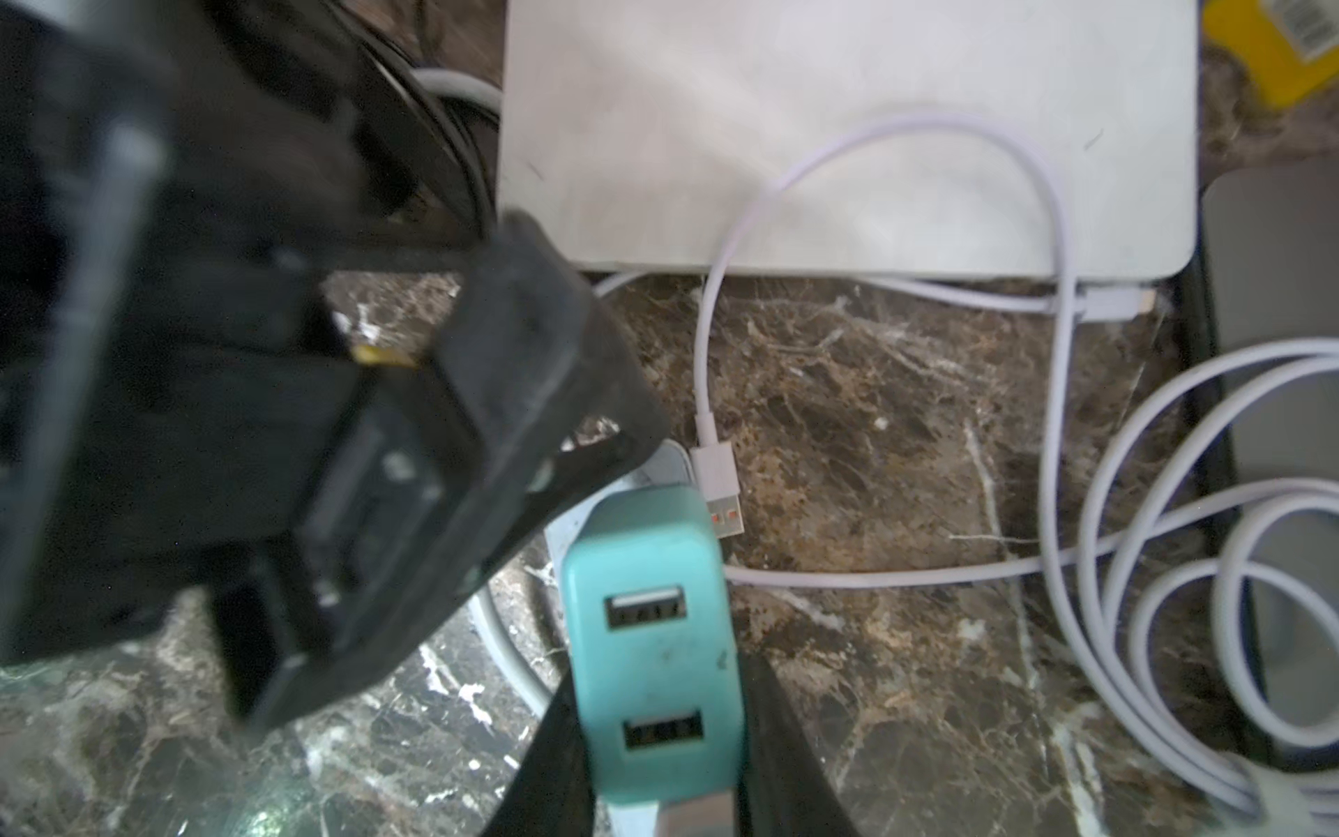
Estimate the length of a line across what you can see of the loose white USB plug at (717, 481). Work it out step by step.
Real span ≈ 2.9 cm
Edges: (710, 445), (728, 536)
Span in pixels = √((728 − 710)² + (536 − 445)²) = 93 px
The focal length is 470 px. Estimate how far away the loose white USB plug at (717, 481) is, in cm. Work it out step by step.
Distance = focal length × real span / span in pixels = 470 × 2.9 / 93 = 14.7 cm
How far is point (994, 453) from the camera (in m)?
0.153
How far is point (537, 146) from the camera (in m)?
0.148
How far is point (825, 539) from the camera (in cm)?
15.6
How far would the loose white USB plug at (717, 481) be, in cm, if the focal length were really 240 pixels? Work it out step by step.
Distance = focal length × real span / span in pixels = 240 × 2.9 / 93 = 7.5 cm
